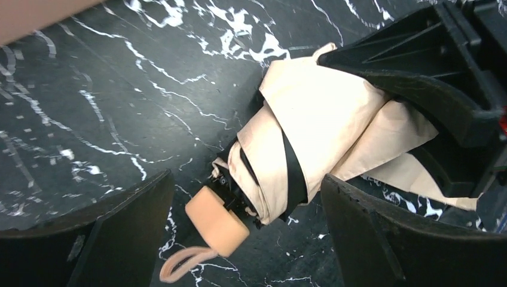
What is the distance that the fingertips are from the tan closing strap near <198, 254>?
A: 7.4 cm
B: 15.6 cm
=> A: 7.4 cm
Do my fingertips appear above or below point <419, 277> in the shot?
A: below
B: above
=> B: above
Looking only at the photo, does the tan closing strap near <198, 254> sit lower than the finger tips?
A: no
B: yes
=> B: yes
